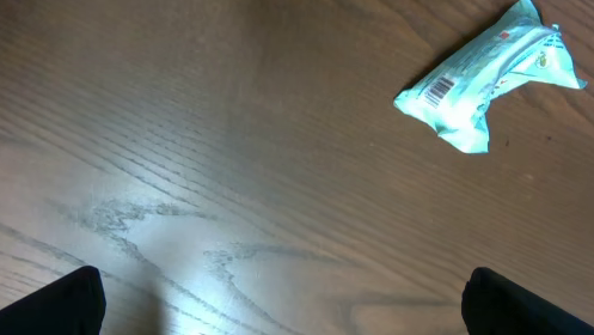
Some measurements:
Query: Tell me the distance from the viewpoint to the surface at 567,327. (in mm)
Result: roughly 67 mm
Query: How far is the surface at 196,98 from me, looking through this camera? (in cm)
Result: roughly 28.3 cm
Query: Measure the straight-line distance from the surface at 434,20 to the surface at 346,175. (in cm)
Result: roughly 13.7 cm
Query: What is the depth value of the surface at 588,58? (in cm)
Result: roughly 32.3 cm
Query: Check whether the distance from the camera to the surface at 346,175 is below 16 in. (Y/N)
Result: Y
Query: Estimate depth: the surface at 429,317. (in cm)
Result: roughly 35.6 cm
